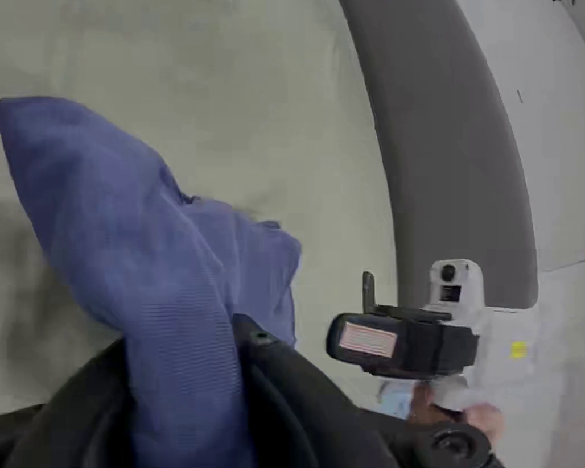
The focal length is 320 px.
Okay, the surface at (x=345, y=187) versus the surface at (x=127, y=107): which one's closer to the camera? The surface at (x=127, y=107)
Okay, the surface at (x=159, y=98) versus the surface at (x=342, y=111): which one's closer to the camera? The surface at (x=159, y=98)
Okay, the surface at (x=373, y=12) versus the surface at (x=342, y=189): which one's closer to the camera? The surface at (x=342, y=189)
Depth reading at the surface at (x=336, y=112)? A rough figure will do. 671 millimetres
